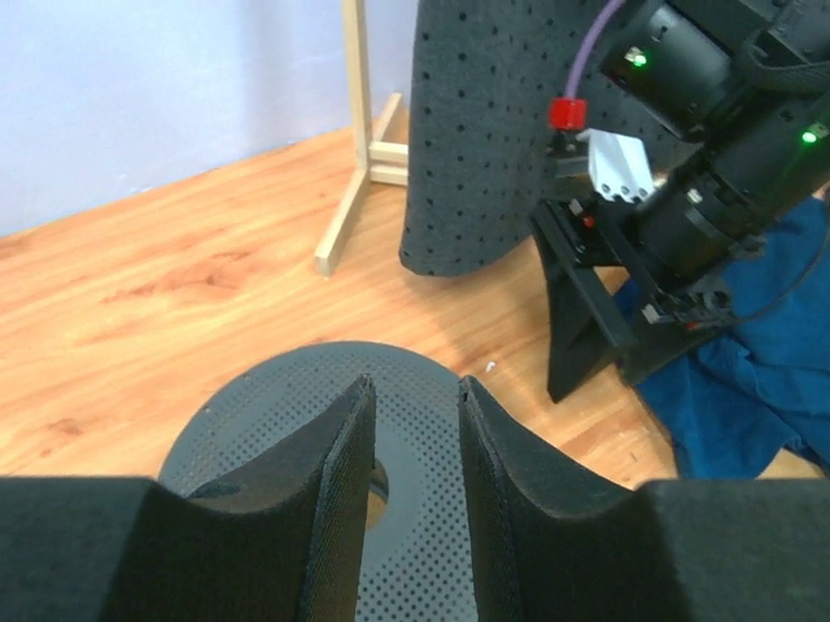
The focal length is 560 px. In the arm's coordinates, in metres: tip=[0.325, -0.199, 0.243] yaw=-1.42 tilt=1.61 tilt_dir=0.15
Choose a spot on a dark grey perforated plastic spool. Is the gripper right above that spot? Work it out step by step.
Dark grey perforated plastic spool: pixel (416, 563)
Where the gripper would land: (421, 583)
Error right in the picture ~ -0.003 m
Error up in the picture ~ 0.009 m
Picture right, in the arm's axes = (cos(yaw), sin(yaw)) = (cos(-1.42), sin(-1.42)) = (0.150, -0.989)
Picture up, in the arm's axes = (-sin(yaw), cos(yaw)) = (0.989, 0.150)
Move = error right * picture right + error up * picture up = -0.003 * (0.150, -0.989) + 0.009 * (0.989, 0.150) = (0.008, 0.004) m
Target = tip + move = (0.325, -0.199) + (0.008, 0.004) = (0.333, -0.195) m
Distance to move = sqrt(0.008**2 + 0.004**2) = 0.009 m
Lined up (within 0.02 m)? 0.009 < 0.02, so yes
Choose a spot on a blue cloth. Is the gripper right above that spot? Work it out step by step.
Blue cloth: pixel (817, 381)
Where the gripper would land: (421, 583)
Error right in the picture ~ 0.273 m
Error up in the picture ~ 0.144 m
Picture right, in the arm's axes = (cos(yaw), sin(yaw)) = (cos(-1.42), sin(-1.42)) = (0.150, -0.989)
Picture up, in the arm's axes = (-sin(yaw), cos(yaw)) = (0.989, 0.150)
Move = error right * picture right + error up * picture up = 0.273 * (0.150, -0.989) + 0.144 * (0.989, 0.150) = (0.183, -0.248) m
Target = tip + move = (0.325, -0.199) + (0.183, -0.248) = (0.508, -0.447) m
Distance to move = sqrt(0.183**2 + (-0.248)**2) = 0.308 m
Lined up (within 0.02 m)? 0.308 >= 0.02, so no
